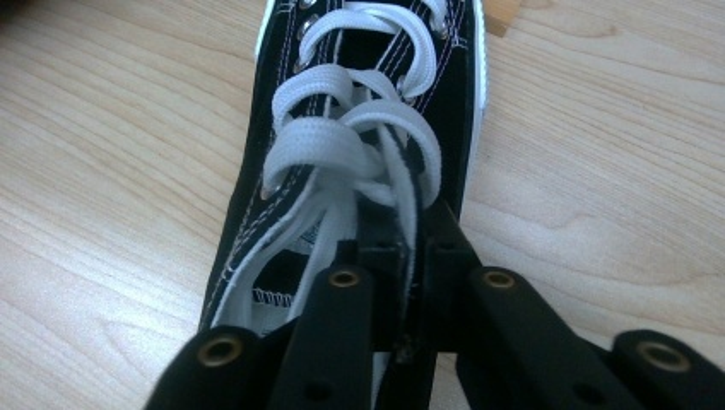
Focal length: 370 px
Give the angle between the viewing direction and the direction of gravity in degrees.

15°

